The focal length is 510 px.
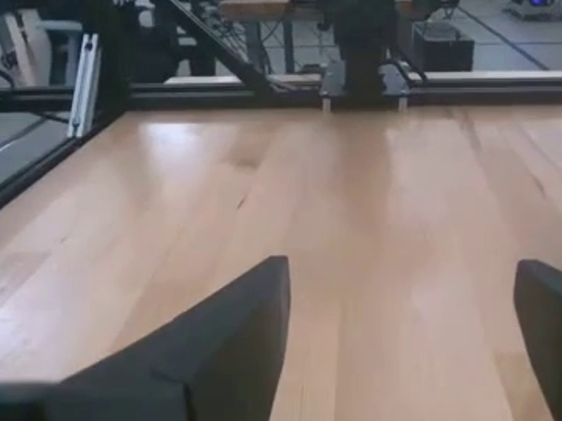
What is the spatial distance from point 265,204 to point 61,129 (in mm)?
386

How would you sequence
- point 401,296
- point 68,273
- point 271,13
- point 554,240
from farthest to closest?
point 271,13, point 68,273, point 554,240, point 401,296

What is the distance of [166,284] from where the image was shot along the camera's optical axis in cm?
39.3

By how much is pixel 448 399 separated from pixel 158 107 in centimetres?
63.0

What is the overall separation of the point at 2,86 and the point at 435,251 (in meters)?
0.752

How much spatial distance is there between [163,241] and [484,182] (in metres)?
0.307

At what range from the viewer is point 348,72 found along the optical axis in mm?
702

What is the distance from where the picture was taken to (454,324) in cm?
31.7

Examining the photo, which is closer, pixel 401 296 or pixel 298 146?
pixel 401 296

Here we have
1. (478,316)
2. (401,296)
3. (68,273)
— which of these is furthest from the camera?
(68,273)

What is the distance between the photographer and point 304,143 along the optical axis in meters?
0.618

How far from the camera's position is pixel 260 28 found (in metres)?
2.069

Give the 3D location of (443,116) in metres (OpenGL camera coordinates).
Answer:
(0.221, 0.128, -0.667)

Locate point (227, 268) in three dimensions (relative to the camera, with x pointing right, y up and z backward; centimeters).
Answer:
(-3.9, -4.4, -40.1)

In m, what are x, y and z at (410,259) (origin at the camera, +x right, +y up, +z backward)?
(0.101, -0.038, -0.388)

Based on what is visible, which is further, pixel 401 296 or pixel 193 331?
pixel 401 296

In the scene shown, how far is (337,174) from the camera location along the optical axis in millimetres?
533

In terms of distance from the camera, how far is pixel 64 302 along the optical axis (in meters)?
0.385

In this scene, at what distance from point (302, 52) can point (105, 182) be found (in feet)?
8.876

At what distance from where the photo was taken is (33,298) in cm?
39.5

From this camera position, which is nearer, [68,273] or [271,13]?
[68,273]

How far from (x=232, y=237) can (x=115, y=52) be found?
16.94 inches

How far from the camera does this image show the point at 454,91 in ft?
2.312
